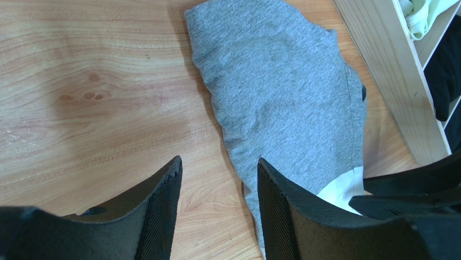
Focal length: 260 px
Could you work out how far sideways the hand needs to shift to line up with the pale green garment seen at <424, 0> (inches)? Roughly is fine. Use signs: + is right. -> 7
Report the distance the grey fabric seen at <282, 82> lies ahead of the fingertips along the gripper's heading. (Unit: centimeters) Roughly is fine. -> 8
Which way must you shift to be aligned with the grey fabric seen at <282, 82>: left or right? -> right
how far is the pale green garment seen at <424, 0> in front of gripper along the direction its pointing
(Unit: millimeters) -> 135
